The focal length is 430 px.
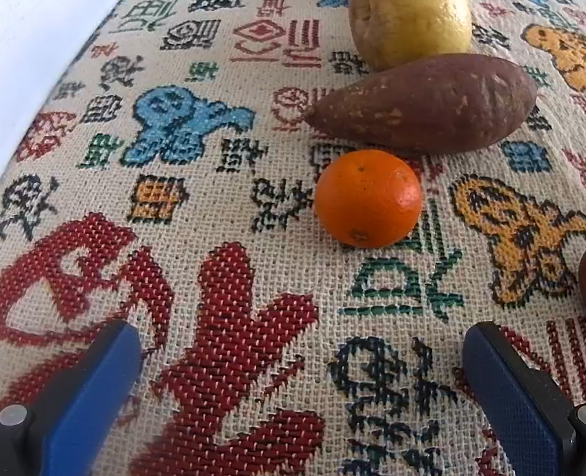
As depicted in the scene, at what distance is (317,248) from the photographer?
138 millimetres

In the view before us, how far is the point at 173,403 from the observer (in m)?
0.108

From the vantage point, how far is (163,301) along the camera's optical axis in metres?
0.127

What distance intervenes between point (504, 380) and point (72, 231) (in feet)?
0.480

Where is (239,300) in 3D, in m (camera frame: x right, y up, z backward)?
(-0.016, -0.019, -0.128)

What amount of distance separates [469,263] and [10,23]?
0.224 meters

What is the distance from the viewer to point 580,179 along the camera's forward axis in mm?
154

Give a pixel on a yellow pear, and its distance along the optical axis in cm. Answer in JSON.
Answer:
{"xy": [408, 10], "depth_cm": 15.3}

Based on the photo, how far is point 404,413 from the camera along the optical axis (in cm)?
10.6

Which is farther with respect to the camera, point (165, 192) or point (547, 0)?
point (547, 0)

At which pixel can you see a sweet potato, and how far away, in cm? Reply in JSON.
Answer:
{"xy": [425, 103], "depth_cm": 13.9}

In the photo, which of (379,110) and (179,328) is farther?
(379,110)

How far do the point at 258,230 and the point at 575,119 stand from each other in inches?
6.77

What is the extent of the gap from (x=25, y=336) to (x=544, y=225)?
187mm

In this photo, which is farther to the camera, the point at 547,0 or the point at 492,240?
the point at 547,0

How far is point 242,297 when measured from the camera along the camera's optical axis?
0.128 metres

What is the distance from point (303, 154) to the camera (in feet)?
0.544

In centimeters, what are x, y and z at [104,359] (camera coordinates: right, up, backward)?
(-4.4, -2.9, -9.1)

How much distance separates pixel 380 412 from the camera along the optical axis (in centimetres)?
10.6
